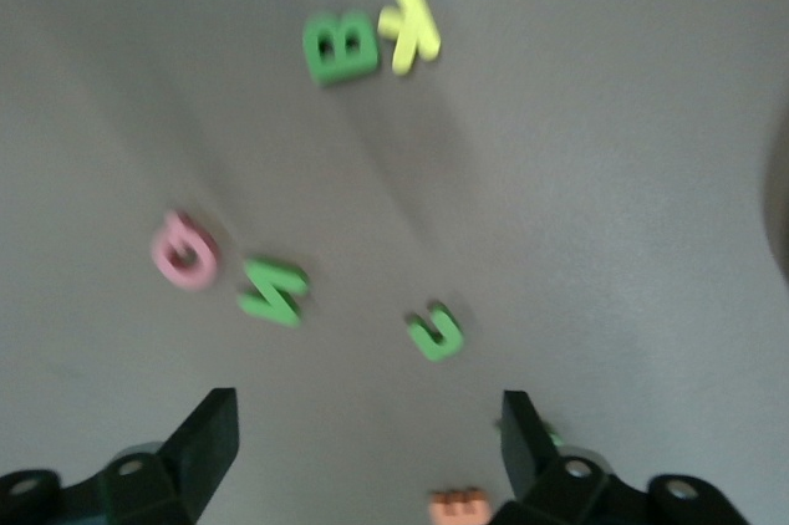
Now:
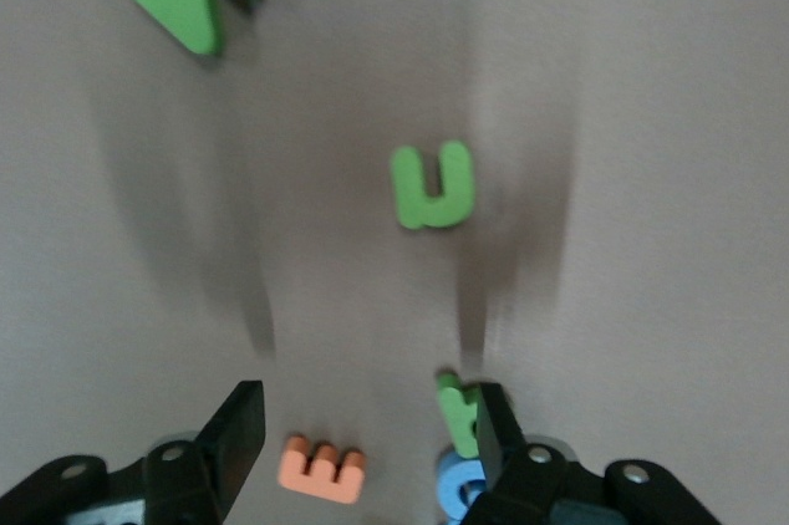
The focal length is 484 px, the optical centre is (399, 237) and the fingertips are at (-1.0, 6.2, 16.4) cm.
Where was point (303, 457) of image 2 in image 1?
[442, 504]
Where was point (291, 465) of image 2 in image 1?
[437, 512]
